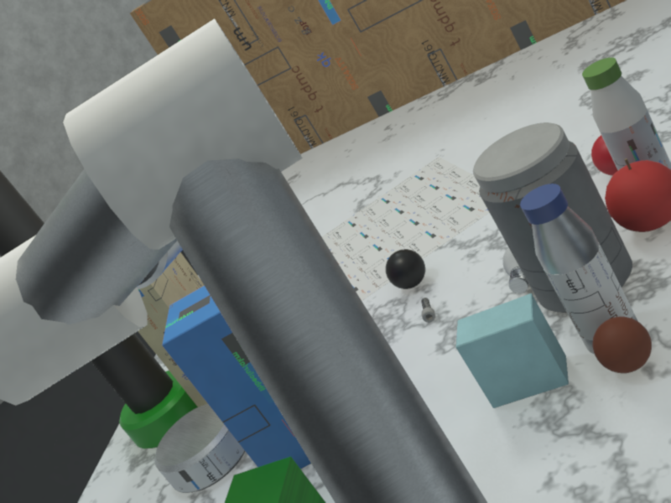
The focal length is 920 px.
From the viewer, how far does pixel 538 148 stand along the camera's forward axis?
68.8cm

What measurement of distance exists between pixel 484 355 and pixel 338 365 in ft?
1.240

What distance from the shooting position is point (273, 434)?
0.746 metres

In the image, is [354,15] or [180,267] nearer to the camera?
[180,267]

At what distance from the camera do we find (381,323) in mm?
890

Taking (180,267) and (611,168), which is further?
(180,267)

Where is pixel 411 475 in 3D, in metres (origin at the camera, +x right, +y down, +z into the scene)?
(0.025, 0.074, 0.304)

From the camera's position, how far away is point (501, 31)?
130.3 centimetres

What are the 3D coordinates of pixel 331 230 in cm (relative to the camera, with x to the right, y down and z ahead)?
(-0.5, -2.7, 114.2)

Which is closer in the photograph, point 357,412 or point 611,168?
point 357,412

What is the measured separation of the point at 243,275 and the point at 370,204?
0.834 metres

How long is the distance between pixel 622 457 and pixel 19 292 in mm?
393

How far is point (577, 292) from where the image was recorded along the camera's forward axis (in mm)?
651

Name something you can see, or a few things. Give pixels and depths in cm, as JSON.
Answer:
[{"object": "box", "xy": [512, 351], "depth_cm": 66.4}, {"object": "can", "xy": [197, 451], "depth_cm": 80.3}, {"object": "bottle", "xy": [574, 262], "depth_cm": 63.9}, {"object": "ball", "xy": [621, 344], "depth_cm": 62.6}]

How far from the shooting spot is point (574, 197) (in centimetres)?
68.8

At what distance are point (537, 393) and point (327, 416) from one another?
0.406 m

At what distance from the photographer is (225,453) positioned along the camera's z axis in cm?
80.8

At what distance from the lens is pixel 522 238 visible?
2.323 feet
